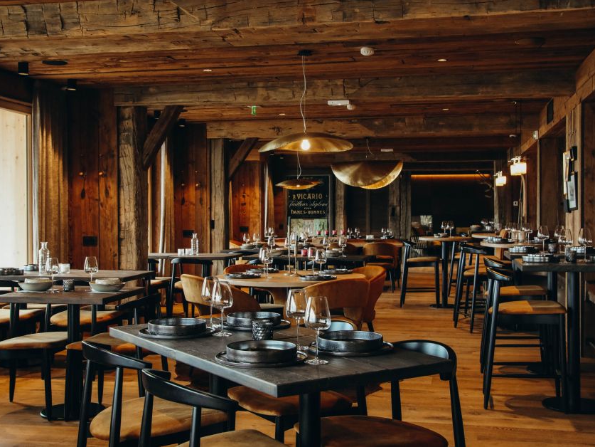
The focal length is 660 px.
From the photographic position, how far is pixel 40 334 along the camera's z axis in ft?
15.7

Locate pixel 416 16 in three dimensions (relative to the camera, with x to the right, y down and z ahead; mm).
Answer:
(779, -1361, 4363)

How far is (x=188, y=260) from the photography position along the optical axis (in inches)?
281

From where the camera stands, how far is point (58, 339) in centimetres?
458

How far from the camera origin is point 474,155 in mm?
16453

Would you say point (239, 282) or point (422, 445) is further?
point (239, 282)

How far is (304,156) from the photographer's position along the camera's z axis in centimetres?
1705

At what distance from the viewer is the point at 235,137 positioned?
11.3 m

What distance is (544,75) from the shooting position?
718 cm

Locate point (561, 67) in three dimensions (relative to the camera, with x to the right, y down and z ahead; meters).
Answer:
(2.81, -1.65, 7.06)

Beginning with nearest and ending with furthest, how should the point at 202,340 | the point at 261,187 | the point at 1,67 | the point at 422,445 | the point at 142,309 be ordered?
the point at 422,445
the point at 202,340
the point at 1,67
the point at 142,309
the point at 261,187

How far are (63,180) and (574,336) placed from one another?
19.3 feet

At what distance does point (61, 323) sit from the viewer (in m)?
5.13

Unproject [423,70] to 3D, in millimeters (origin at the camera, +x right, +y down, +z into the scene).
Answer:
(1361, -1657, 7187)

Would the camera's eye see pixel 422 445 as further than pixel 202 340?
No

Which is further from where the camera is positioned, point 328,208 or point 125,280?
point 328,208

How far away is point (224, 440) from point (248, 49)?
454cm

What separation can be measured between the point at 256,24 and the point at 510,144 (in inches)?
422

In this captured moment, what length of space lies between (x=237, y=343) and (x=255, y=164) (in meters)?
12.9

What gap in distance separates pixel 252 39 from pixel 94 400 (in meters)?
2.81

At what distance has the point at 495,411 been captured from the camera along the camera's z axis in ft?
14.5

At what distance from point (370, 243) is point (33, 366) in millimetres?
6224

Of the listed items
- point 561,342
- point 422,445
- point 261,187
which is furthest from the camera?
point 261,187
